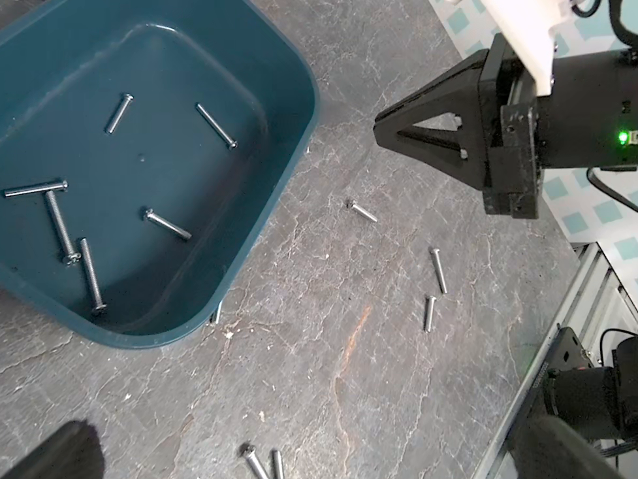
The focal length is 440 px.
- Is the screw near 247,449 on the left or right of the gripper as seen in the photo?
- It's left for the screw near 247,449.
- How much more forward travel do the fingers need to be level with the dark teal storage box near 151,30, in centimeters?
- 30.2 cm.
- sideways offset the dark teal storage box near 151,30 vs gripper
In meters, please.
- For the dark teal storage box near 151,30: 0.119 m left.
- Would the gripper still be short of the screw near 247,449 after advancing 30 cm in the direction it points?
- no
